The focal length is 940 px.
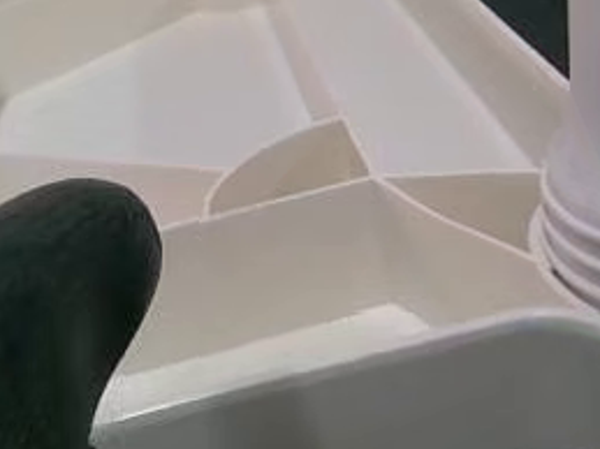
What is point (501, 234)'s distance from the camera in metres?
0.21

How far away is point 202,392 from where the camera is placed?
0.17 m

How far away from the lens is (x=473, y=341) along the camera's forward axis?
16.9 centimetres

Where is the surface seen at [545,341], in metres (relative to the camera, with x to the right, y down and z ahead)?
(0.044, 0.021, 0.169)

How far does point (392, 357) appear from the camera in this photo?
0.557ft

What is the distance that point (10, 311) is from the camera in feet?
0.24

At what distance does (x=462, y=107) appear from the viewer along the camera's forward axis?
0.974ft

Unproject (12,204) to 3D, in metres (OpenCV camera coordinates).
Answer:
(-0.027, -0.002, 0.090)

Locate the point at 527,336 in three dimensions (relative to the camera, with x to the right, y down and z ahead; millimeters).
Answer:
(40, 20, 169)

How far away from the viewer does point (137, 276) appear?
0.322ft

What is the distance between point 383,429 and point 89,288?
0.10 metres

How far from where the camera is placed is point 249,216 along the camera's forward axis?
200 millimetres

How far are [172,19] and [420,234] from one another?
0.28m

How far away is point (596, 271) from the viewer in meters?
0.17
